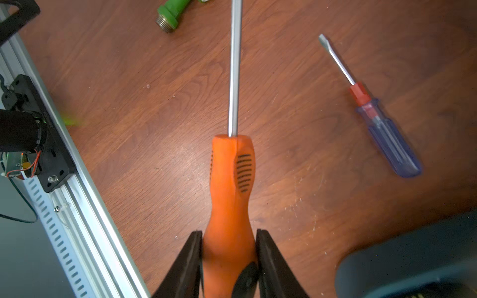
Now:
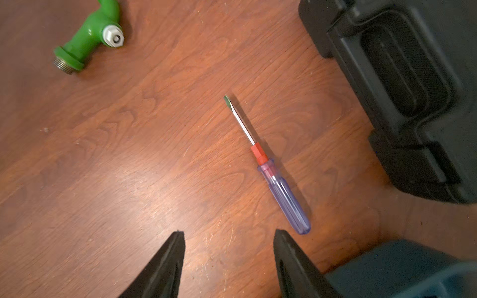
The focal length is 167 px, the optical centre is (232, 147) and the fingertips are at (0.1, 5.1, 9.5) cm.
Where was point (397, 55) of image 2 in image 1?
out of view
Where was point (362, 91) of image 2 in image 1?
out of view
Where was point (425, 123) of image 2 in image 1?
out of view
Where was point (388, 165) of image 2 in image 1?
out of view
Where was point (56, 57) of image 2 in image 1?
[158, 16]
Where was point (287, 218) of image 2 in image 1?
[388, 163]
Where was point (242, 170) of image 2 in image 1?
[335, 114]
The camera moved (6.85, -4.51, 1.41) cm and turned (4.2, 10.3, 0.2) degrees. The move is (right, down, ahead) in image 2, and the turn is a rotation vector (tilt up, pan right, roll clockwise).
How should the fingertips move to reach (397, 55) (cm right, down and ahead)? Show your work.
Same point in image 1: out of view, so can't triangulate
Depth by eye ≈ 14.9 cm
Right of the camera ≈ 14.8 cm
Down from the camera ≈ -7.7 cm
Offset = (right, down, depth) − fingertips = (14.8, -7.7, 14.9) − (0.1, 5.1, 9.5) = (14.7, -12.8, 5.4) cm
Would the fingertips close on that exact spot? no
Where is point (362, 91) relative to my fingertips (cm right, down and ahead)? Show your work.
Same point in image 1: out of view, so can't triangulate
Depth by eye ≈ 15.7 cm
Right of the camera ≈ 12.2 cm
Down from the camera ≈ -4.9 cm
Offset = (right, down, depth) − fingertips = (12.2, -4.9, 15.7) − (0.1, 5.1, 9.5) = (12.1, -10.0, 6.2) cm
Would the fingertips close on that exact spot? no
